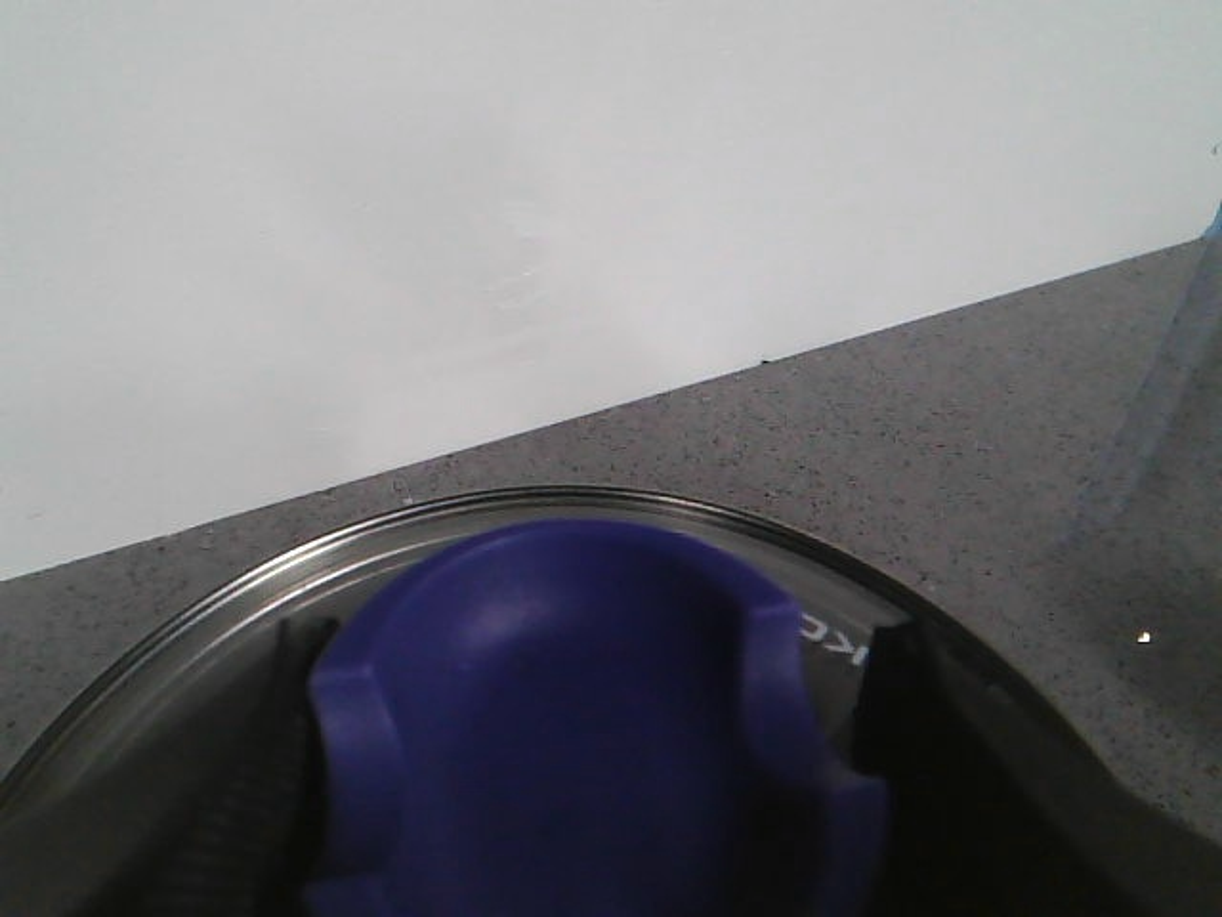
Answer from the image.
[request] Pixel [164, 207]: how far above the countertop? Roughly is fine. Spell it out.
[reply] Five inches.
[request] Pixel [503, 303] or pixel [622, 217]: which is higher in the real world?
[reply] Pixel [622, 217].
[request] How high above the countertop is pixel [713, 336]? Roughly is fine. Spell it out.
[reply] One inch.
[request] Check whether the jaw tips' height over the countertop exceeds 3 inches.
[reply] Yes.
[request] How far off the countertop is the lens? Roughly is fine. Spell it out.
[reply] Eleven inches.
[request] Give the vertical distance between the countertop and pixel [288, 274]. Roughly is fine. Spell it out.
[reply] Four inches.
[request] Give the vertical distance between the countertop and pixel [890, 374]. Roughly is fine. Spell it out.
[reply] Zero inches.
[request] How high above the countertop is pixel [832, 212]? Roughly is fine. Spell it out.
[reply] Three inches.
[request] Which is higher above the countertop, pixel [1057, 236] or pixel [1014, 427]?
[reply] Pixel [1057, 236].
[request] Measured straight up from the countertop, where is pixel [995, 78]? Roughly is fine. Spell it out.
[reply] Five inches.
